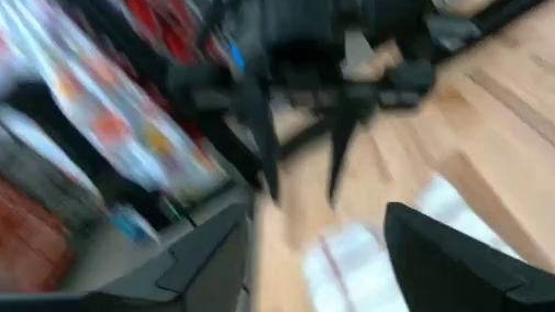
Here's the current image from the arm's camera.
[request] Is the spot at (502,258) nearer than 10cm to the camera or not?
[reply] yes
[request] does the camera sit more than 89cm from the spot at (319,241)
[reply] no
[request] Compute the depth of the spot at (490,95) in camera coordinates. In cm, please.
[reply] I'd estimate 45cm.
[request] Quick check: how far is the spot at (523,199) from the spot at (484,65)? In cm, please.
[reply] roughly 25cm
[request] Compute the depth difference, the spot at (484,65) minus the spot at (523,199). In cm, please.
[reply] That's about 17cm.
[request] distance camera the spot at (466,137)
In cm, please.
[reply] About 43cm.
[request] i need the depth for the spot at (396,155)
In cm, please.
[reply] Around 49cm.
